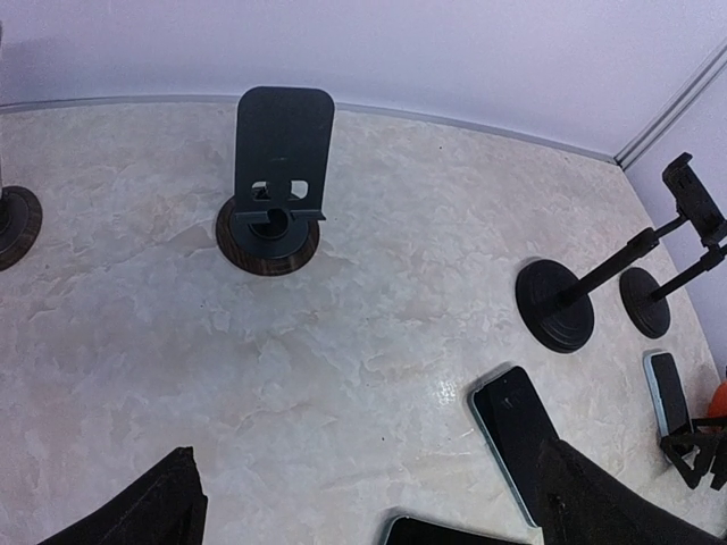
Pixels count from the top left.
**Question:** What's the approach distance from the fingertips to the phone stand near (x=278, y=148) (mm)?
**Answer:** 218 millimeters

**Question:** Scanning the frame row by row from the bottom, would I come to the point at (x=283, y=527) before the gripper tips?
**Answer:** yes

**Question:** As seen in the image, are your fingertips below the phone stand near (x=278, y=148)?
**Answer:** yes

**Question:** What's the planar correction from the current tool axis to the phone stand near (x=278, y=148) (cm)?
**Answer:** left by 6 centimeters; up by 5 centimeters

